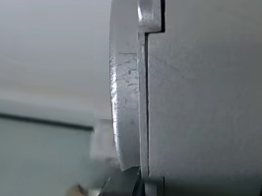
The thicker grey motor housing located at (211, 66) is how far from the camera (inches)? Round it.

around 3 inches

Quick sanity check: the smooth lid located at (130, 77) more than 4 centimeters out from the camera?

yes

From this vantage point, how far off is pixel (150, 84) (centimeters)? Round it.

around 8 centimeters

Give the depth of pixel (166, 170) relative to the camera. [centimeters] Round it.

around 8 centimeters

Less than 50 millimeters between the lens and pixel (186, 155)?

no

